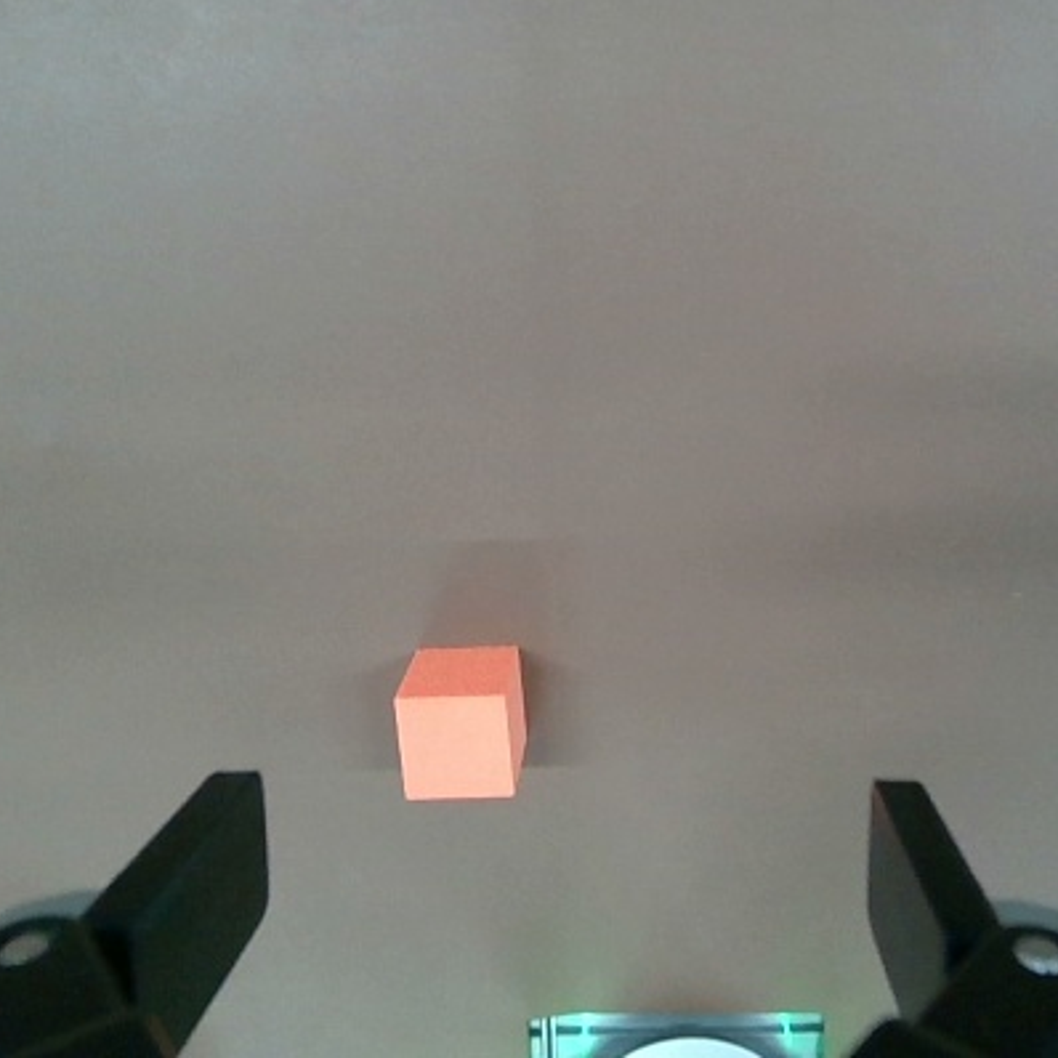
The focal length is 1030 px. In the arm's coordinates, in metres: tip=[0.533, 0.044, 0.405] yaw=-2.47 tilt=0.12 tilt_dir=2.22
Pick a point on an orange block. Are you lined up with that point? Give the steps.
Orange block: pixel (458, 700)
Going straight down, the gripper lands at: (618, 355)
Offset right in the image ≈ -0.088 m
Offset up in the image ≈ -0.178 m
Image right, in the arm's axes = (cos(yaw), sin(yaw)) = (cos(-2.47), sin(-2.47)) = (-0.783, -0.622)
Image up, in the arm's axes = (-sin(yaw), cos(yaw)) = (0.622, -0.783)
Move = offset right × image right + offset up × image up = -0.088 × (-0.783, -0.622) + (-0.178) × (0.622, -0.783) = (-0.042, 0.194) m
Goal = tip + move = (0.533, 0.044) + (-0.042, 0.194) = (0.491, 0.238) m
Length of the move = √((-0.042)² + 0.194²) = 0.198 m
Lined up (within 0.02 m)? 0.198 ≥ 0.02, so no
